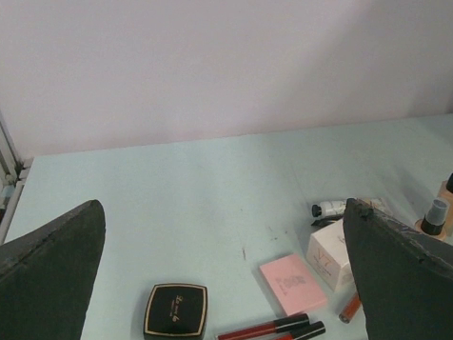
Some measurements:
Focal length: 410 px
After the gripper moves 10 centimetres in its pointing direction, are the fingertips beyond the point level with the compact? Yes or no?
yes

To line up with the pink palette, does the gripper go right or left?
right

In terms of the image's left and right, which way does the compact go to reach the pink palette?
right

